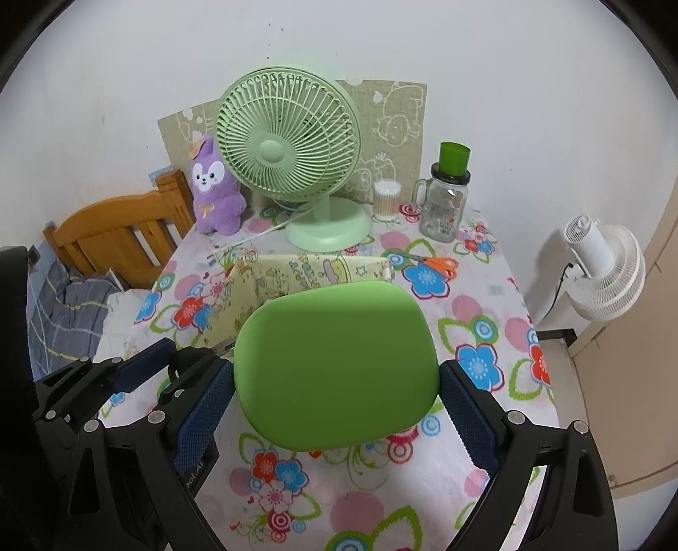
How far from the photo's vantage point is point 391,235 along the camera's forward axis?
0.494m

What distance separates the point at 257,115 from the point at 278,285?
0.757ft

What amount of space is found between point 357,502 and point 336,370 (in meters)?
0.225

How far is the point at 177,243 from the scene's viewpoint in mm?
706

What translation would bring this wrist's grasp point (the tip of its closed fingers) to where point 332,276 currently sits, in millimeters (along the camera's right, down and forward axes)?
(-8, -54, 207)

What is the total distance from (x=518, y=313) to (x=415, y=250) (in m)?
0.218

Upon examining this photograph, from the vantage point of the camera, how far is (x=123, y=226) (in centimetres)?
61.0

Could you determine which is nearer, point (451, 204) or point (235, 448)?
point (235, 448)

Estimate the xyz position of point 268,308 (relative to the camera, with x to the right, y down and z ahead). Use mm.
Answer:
(-32, 8, 118)

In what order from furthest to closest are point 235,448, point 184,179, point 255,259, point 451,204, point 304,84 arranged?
point 184,179 > point 451,204 > point 255,259 > point 235,448 > point 304,84

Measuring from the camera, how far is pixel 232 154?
31.4cm

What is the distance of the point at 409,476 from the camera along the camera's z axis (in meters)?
0.229

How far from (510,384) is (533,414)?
0.059 m

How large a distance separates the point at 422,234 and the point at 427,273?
10.6 centimetres

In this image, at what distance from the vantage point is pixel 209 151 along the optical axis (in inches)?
17.83

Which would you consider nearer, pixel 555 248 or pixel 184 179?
pixel 184 179

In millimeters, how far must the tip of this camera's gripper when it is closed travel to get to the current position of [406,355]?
36

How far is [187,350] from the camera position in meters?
0.153

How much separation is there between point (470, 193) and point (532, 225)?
9.41 inches

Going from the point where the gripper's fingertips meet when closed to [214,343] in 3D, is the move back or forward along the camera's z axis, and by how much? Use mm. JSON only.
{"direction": "forward", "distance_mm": 132}

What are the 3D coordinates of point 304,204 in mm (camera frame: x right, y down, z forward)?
(-73, -188, 552)

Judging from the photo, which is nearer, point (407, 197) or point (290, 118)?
point (290, 118)

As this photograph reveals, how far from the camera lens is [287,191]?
0.357 m

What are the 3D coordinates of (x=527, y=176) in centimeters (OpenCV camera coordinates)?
(46.6, -27.9, 46.7)

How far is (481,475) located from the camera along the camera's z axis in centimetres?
21.3

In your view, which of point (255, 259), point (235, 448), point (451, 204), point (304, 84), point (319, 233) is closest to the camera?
point (304, 84)

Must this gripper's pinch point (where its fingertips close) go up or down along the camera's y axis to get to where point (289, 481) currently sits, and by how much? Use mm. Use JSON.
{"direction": "down", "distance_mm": 179}
